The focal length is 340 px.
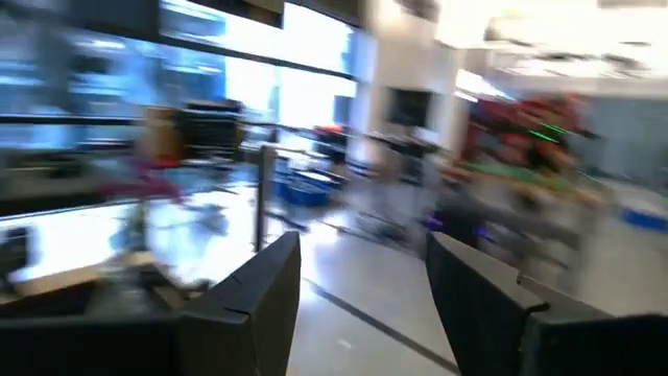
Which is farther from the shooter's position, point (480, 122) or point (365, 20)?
point (365, 20)

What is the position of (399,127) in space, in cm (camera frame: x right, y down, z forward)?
(60.9, -62.7, 348.4)

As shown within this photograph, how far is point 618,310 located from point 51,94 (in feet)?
16.324

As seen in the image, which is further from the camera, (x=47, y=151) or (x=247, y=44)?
(x=247, y=44)

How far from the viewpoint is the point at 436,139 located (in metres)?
3.428

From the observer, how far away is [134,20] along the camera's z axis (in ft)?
10.314

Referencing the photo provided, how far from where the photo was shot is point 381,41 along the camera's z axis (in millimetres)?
4726

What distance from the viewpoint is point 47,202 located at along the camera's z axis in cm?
88.0

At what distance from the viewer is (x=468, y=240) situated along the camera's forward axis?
2.915 m

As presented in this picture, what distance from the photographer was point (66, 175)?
979mm

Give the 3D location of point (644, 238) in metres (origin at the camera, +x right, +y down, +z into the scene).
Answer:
(4.074, 0.662, 4.500)

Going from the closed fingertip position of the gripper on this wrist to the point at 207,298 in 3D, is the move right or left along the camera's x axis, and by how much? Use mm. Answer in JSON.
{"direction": "left", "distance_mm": 36}

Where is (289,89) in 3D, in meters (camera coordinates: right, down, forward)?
(-0.647, -1.288, 4.381)

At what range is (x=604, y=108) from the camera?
13.337ft

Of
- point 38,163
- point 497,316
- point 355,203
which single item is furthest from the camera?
point 355,203

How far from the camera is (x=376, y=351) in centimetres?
191.3

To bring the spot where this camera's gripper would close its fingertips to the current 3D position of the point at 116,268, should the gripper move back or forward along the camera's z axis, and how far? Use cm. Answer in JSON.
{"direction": "forward", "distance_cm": 66.8}

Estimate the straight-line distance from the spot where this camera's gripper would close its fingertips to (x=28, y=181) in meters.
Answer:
1.141

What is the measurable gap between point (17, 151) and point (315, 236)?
8.411 feet

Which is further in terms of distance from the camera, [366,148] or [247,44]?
[366,148]

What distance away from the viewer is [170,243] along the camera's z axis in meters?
2.834

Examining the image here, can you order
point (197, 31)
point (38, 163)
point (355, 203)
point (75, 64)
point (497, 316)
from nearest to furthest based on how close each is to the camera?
1. point (497, 316)
2. point (38, 163)
3. point (75, 64)
4. point (197, 31)
5. point (355, 203)

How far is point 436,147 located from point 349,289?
1730 mm

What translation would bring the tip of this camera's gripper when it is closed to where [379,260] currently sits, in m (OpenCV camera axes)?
(0.347, 0.626, 2.964)

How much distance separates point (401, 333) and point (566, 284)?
161.9 cm

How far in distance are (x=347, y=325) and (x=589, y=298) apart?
214.4 cm

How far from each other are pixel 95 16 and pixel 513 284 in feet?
12.894
